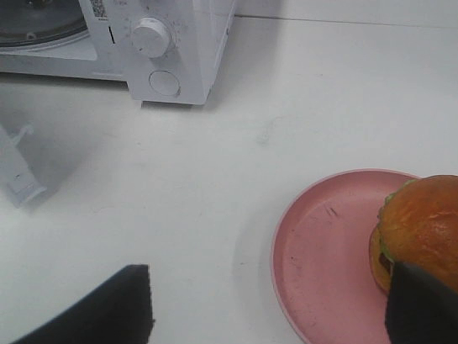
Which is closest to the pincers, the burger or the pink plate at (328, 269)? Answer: closer: the burger
